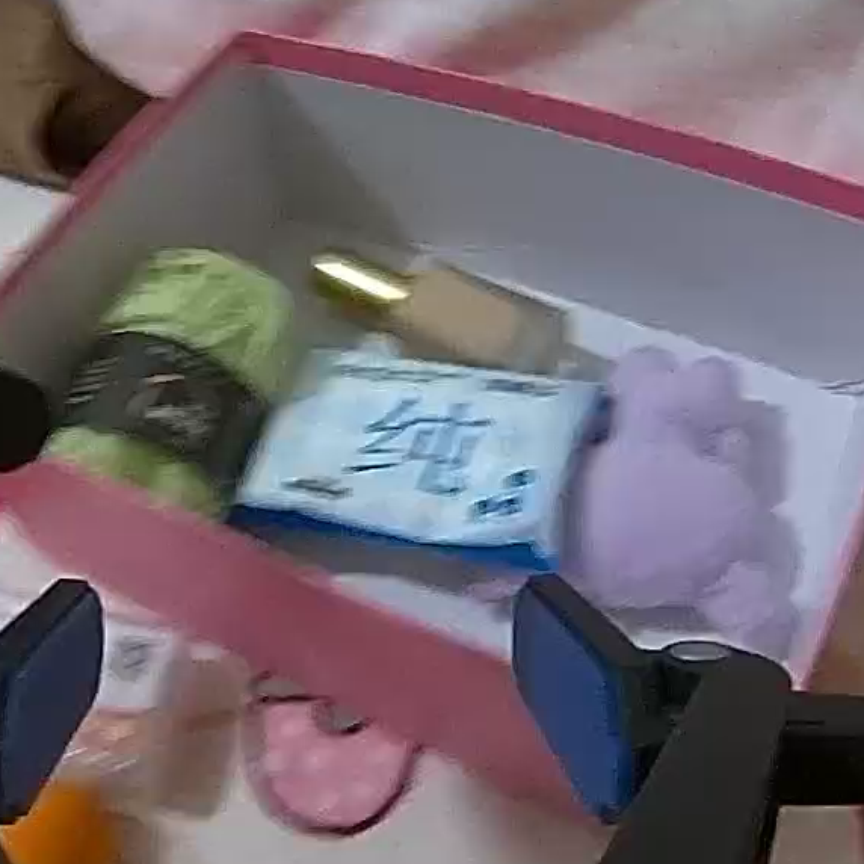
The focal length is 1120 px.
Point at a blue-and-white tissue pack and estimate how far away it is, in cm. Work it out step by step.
Position in the image: (408, 452)
Edges: (268, 424), (569, 475)
Size in the image = √((569 - 268)² + (475 - 424)²) = 305 px
Real size ≈ 10.6 cm
Distance from the camera = focal length × real size / size in the image = 1120 × 10.6 / 305 = 38.9 cm
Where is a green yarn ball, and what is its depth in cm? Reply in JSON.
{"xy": [182, 361], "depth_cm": 37.3}
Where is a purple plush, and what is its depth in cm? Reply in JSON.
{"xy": [680, 482], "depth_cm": 34.8}
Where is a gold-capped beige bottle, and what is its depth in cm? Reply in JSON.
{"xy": [440, 299], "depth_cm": 41.3}
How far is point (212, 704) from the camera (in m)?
0.368
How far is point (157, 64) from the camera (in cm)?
45.7
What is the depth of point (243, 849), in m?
0.338
